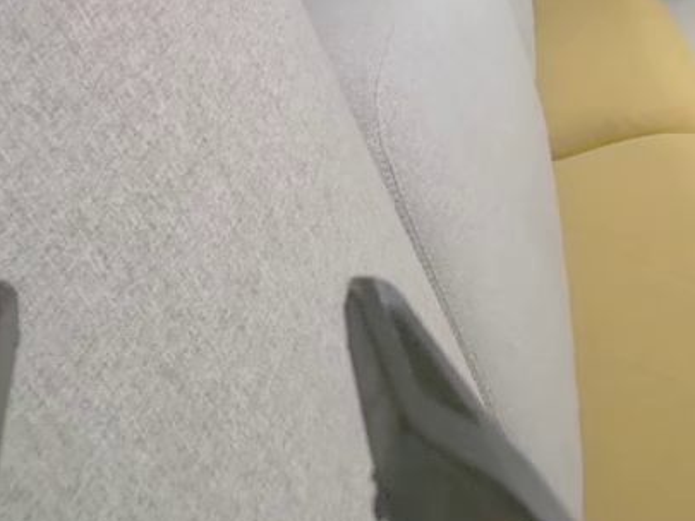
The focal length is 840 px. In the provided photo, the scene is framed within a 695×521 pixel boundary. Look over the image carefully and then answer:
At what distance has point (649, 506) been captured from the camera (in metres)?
0.978

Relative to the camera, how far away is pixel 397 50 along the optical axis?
0.730m

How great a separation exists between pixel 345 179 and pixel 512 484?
27.4 centimetres

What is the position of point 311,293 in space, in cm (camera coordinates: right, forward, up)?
(-1.2, 27.1, -1.1)

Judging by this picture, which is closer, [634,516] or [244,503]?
[244,503]

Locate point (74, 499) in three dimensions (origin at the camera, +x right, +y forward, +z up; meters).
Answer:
(-0.051, 0.152, -0.045)

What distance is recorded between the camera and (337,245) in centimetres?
30.6

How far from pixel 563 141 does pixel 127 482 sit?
5.764ft

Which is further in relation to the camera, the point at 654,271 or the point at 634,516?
the point at 654,271

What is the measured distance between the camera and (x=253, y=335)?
0.746ft

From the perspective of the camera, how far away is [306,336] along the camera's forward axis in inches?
10.20

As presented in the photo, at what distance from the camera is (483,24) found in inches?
43.71

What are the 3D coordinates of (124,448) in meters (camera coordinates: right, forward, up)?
(-0.045, 0.168, -0.039)

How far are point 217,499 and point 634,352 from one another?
1.087 metres

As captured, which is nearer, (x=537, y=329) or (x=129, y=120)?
(x=129, y=120)

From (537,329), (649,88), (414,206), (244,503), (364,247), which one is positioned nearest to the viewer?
(244,503)

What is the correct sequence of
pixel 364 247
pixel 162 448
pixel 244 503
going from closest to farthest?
pixel 162 448
pixel 244 503
pixel 364 247

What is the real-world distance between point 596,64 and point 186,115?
6.597ft

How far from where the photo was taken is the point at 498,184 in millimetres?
827

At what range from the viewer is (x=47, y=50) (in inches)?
6.82

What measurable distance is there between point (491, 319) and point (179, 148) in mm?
543

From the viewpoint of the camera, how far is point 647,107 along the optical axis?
180.7cm

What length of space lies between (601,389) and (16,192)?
3.582 feet
